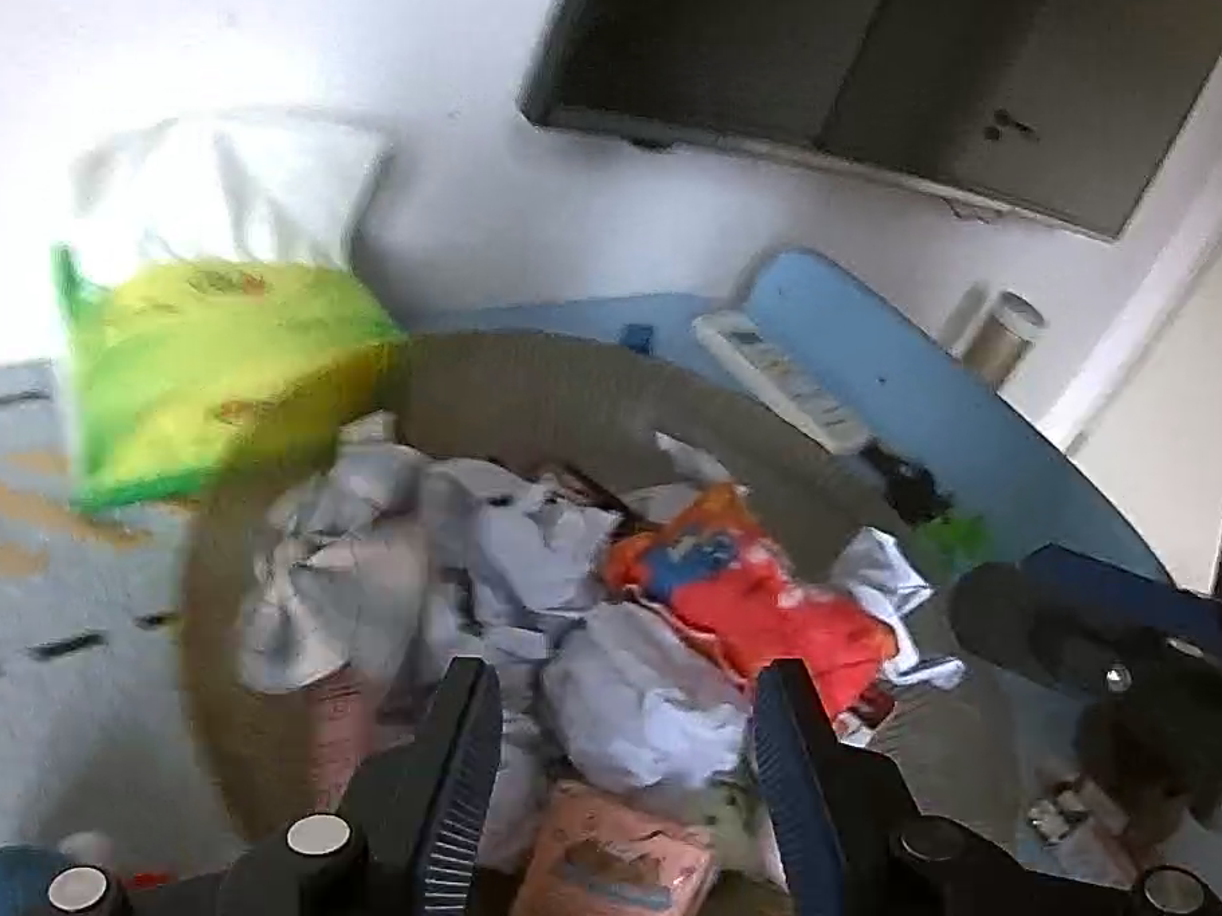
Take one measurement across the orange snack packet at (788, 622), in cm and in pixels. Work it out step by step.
Physical size: about 8.2 cm
Edges: (657, 525), (875, 687)
Size in the image = sqrt((875 - 657)^2 + (687 - 525)^2) = 272 px
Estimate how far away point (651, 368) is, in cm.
33.1
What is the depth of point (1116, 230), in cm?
86.0
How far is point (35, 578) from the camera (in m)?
0.23
